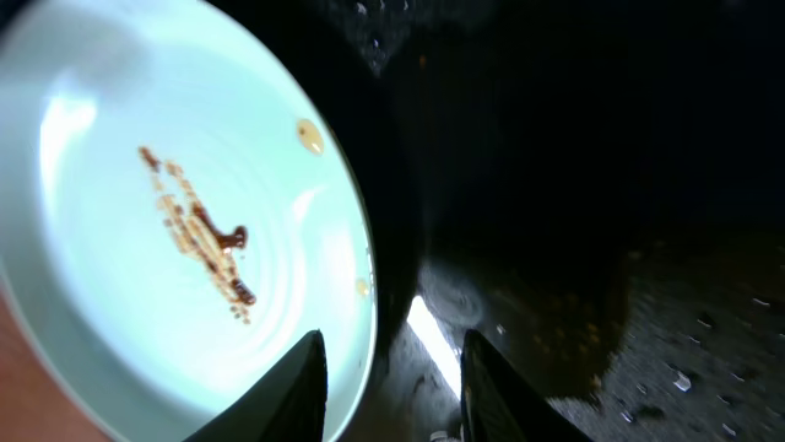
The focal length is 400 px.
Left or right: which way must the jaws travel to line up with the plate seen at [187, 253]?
left
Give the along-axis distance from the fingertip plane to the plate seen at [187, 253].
6.6 cm
